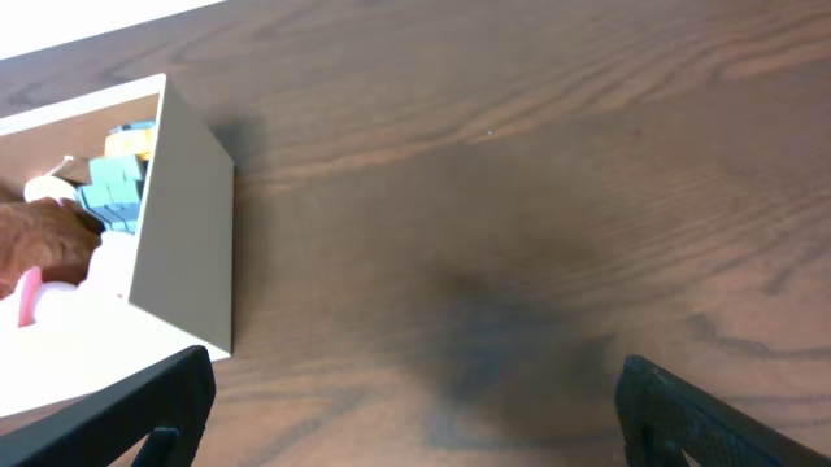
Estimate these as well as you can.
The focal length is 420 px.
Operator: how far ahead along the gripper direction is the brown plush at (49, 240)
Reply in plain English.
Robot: Estimated 17.6 cm.
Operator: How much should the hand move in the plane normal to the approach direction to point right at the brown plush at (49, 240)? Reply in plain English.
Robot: Move 24.1 cm to the left and 4.9 cm down.
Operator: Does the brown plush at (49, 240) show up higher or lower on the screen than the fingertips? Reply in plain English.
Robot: In the picture, the brown plush at (49, 240) appears higher than the fingertips.
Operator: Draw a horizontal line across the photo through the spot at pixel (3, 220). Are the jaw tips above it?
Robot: No.
